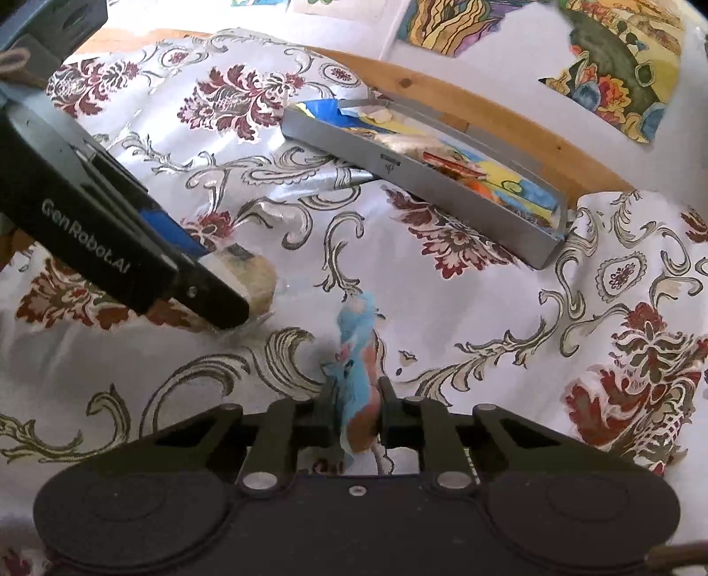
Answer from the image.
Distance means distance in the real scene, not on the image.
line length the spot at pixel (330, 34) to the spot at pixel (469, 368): 73.5 centimeters
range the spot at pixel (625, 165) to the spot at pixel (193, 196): 66.3 centimeters
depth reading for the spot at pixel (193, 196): 27.8 centimeters
